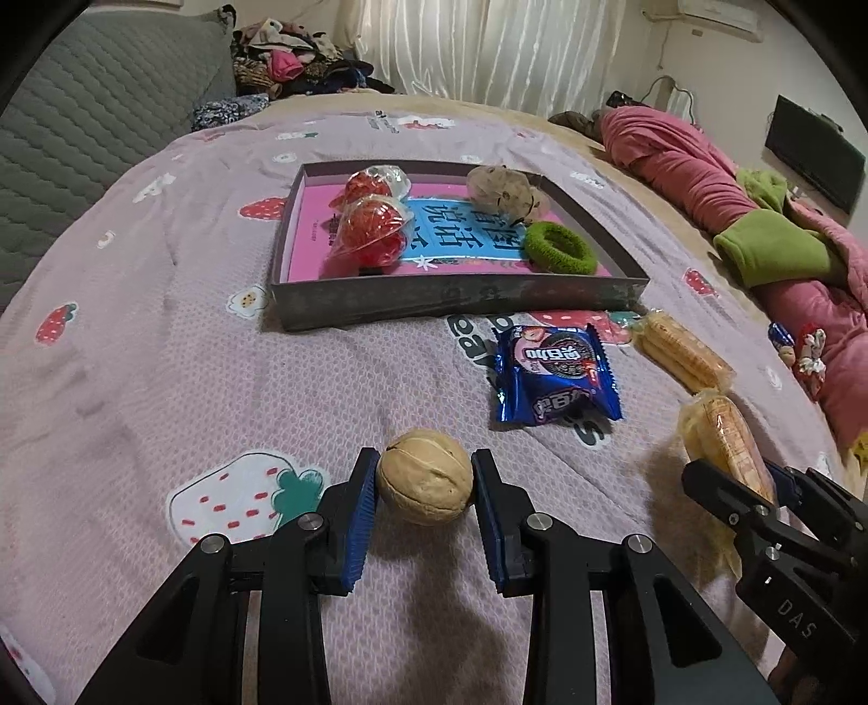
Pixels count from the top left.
Real-world size, the blue cookie packet vs the tan walnut: the larger one is the blue cookie packet.
Vertical direction in the photo, the tan walnut to the blue cookie packet: up.
Measured along the camera's axes, the move that sends the tan walnut at (426, 485) to where the dark shallow box at (455, 301) is comes to 18 millimetres to the right, 82 millimetres up and 120 millimetres forward.
toward the blue cookie packet, the camera-relative depth direction for the tan walnut: farther
